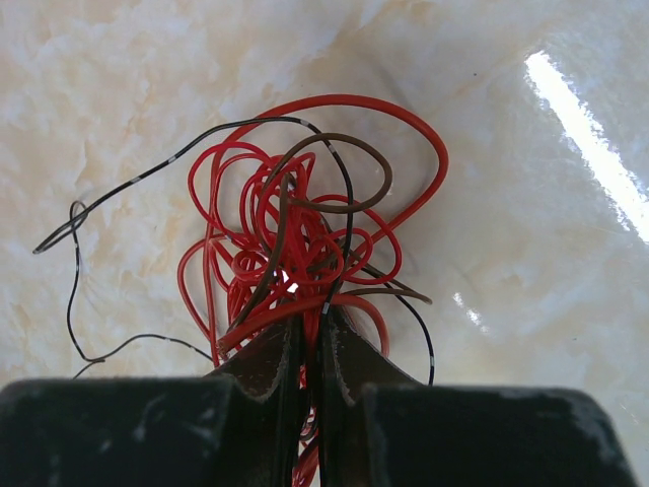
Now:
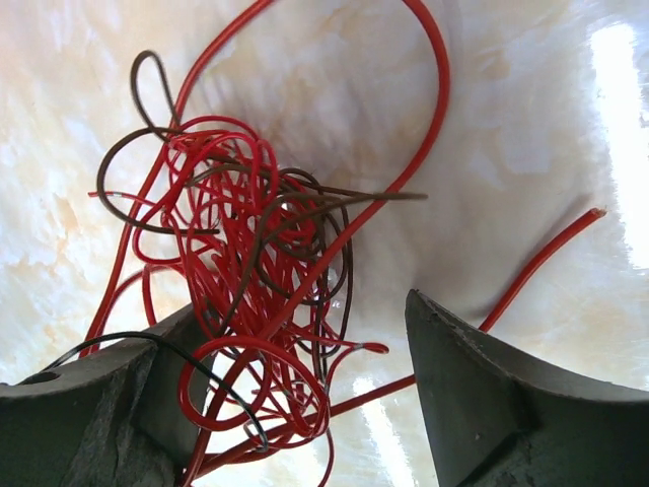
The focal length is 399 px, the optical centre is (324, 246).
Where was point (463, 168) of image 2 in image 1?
[233, 190]
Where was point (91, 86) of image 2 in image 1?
[14, 214]
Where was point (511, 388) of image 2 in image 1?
on the gripper
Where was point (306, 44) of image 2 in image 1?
[122, 145]
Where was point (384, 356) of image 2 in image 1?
hidden
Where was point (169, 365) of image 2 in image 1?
on the gripper
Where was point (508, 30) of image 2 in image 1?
[216, 101]
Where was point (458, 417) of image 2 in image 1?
on the gripper
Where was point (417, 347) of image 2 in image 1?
on the gripper
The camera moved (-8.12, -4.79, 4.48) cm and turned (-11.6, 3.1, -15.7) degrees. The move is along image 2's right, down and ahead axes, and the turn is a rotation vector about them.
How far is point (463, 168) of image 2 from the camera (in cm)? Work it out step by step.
In image 1: (233, 190)
Lens distortion: small
With the camera's turn undone = (233, 190) rotated by (11.6, -3.1, 15.7) degrees = (236, 76)
Shift in x = 236 − 463 = -227 px
Pixels from centre = 236 − 324 = -88 px
Depth = (focal length × move right − pixels from centre × move ahead) ÷ shift = (399 × (-8.12) − (-88) × 4.48) ÷ (-227) = (-3239.88 − (-394.24)) ÷ (-227) = -2845.64 ÷ (-227) = 12.5 cm
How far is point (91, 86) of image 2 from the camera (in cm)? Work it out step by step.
In image 1: (14, 214)
Lens distortion: small
With the camera's turn undone = (14, 214) rotated by (11.6, -3.1, 15.7) degrees = (-9, 31)
Shift in x = -9 − 91 = -100 px
Pixels from centre = -9 − 324 = -333 px
Depth = (focal length × move right − pixels from centre × move ahead) ÷ shift = (399 × (-8.12) − (-333) × 4.48) ÷ (-100) = (-3239.88 − (-1491.84)) ÷ (-100) = -1748.04 ÷ (-100) = 17.5 cm
